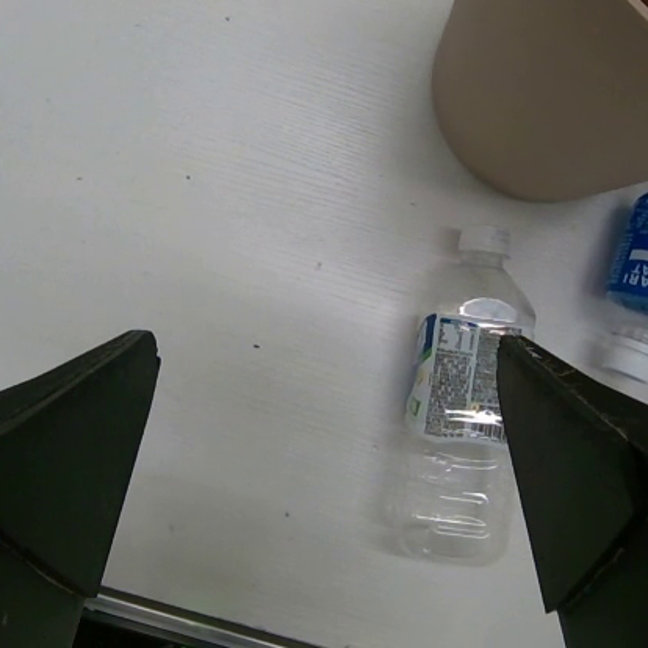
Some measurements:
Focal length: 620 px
(1) A hand reaching in from which edge of the photo is more likely to knock the white-capped bottle seen at <459, 492>, left or right?
Solution: Right.
(2) From the camera's perspective, if the gripper moves sideways to knock the white-capped bottle seen at <459, 492> aside, is the gripper side farthest from the white-capped bottle seen at <459, 492> its left or right?
Solution: Left.
